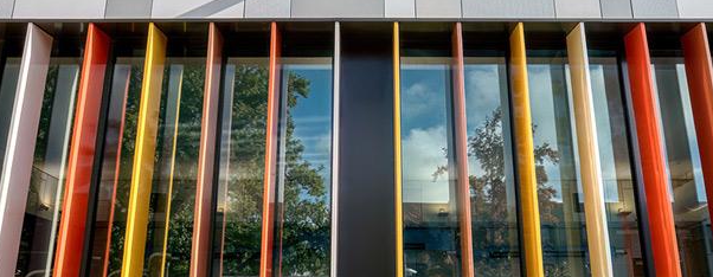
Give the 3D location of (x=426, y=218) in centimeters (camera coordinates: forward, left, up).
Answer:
(466, -67, -72)

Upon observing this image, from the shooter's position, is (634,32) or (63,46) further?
(63,46)

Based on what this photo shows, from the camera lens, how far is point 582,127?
4600mm

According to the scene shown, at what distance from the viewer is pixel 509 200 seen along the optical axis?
4653mm

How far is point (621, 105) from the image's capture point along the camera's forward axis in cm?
489

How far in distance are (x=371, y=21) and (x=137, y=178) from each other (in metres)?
2.41

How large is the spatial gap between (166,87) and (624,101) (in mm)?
4414

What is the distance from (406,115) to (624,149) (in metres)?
2.06

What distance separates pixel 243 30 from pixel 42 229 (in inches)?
99.3

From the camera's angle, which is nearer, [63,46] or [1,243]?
[1,243]

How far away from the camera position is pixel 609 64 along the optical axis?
5048mm

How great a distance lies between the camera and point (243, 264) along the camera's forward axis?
4765mm

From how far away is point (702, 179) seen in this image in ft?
14.8

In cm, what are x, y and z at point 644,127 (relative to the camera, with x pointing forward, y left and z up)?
(436, -252, 9)

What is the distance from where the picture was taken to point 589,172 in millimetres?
4311

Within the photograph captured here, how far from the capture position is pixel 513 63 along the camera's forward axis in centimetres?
490

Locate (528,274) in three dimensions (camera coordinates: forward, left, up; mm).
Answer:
(4327, -1497, -1154)

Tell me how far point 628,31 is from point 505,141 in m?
1.57

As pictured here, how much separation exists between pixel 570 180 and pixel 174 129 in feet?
12.1

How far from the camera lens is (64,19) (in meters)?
5.17

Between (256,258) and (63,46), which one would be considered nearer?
(256,258)
